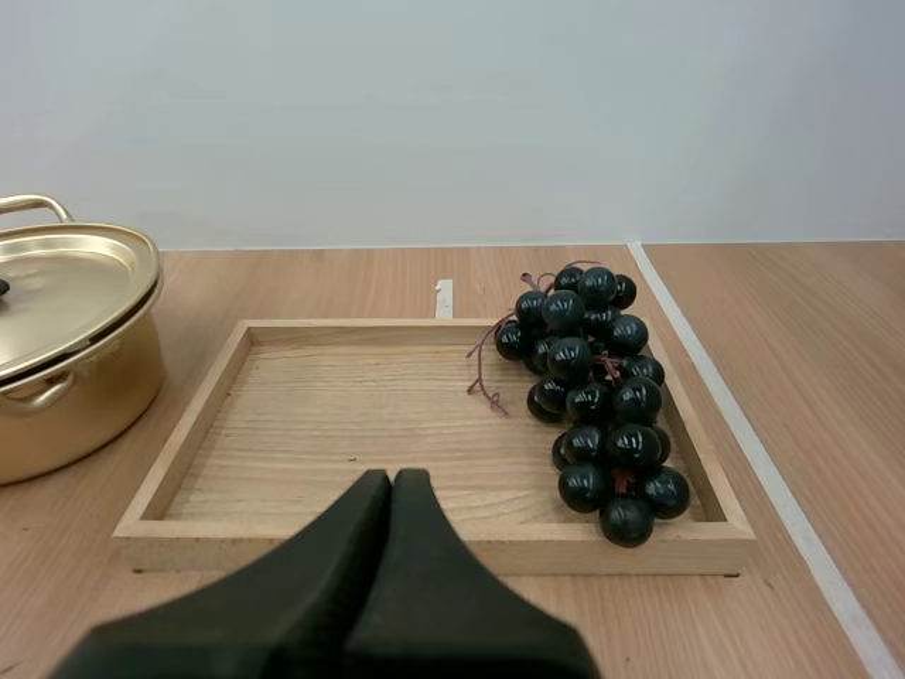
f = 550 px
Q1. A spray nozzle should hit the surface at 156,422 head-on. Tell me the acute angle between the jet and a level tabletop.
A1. 90°

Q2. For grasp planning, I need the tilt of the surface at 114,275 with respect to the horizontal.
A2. 9°

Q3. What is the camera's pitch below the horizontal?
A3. 36°

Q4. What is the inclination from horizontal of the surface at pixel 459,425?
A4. 0°

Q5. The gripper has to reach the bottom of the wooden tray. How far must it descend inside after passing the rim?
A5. 1.6 cm

